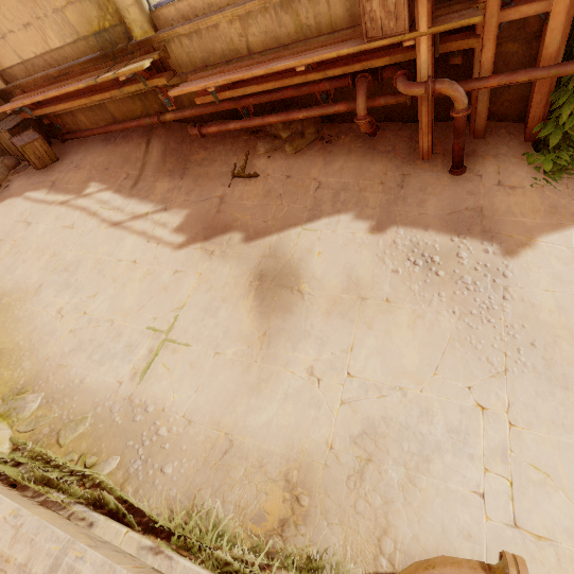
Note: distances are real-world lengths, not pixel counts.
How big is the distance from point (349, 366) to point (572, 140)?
4.57 meters

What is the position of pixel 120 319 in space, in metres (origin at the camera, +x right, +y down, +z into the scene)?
(-2.54, 0.49, 5.18)

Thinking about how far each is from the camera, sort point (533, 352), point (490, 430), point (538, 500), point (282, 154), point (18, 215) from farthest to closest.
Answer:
1. point (18, 215)
2. point (282, 154)
3. point (533, 352)
4. point (490, 430)
5. point (538, 500)

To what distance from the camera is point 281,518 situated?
327cm

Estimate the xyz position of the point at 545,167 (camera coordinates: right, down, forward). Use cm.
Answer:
(369, -172, 479)

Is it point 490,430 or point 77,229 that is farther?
point 77,229

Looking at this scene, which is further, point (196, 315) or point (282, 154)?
point (282, 154)

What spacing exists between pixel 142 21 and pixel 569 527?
8603mm

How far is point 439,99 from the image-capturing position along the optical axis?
5230 millimetres

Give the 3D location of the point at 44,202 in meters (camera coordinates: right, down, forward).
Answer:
(-5.18, -1.82, 7.13)

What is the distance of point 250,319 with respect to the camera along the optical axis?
4.73 m

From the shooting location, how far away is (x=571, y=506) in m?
3.05

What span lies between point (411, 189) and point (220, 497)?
4819mm

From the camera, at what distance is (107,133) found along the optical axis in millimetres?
7792

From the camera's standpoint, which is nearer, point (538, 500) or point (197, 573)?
point (197, 573)

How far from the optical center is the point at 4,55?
7.18 metres

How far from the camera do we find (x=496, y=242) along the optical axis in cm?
453

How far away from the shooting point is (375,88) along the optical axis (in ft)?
17.7

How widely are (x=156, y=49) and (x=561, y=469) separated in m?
8.15

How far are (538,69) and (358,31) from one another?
2423 mm

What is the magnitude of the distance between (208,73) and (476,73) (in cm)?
422

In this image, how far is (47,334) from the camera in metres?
5.24

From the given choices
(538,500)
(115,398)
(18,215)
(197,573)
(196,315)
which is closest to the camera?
(197,573)
